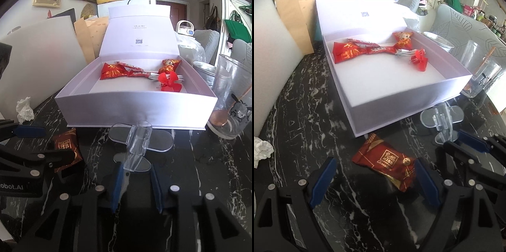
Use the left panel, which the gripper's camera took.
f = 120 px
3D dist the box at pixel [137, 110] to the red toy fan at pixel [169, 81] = 10.9 cm
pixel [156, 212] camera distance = 9.2 cm
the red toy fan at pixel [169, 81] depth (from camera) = 20.4 cm
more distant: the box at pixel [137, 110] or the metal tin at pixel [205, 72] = the metal tin
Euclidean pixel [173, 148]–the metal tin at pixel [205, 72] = 18.6 cm
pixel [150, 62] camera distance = 29.3 cm
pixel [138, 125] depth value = 15.8 cm
